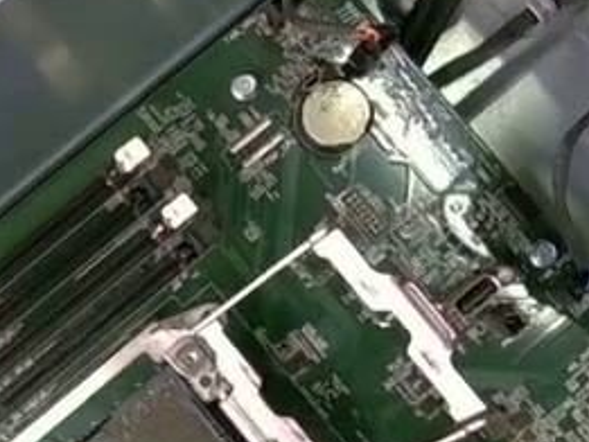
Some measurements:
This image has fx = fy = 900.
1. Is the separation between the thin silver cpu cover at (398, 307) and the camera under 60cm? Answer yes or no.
yes
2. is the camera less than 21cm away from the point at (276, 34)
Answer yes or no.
no
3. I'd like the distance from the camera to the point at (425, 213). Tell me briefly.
Roughly 27.5cm.
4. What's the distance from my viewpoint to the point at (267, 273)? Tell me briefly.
Maybe 26.6cm.
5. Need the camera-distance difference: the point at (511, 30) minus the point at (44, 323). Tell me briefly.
4.5cm behind.
